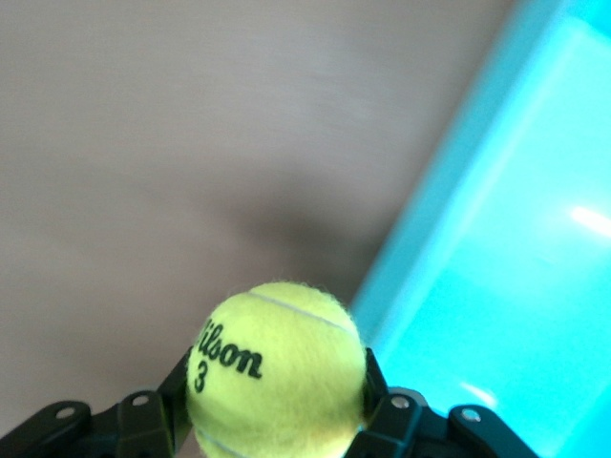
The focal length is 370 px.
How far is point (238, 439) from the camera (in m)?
0.116
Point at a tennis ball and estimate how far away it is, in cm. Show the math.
Position in the image: (277, 363)
Edge pixels: (187, 370), (365, 370)
Apparent span = 365 - 187 = 178 px
Physical span ~ 6.3 cm
Distance = focal length * physical span / apparent span = 370 * 6.3 / 178 = 13.1 cm
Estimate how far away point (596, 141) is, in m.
0.260
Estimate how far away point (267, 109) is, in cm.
25.9
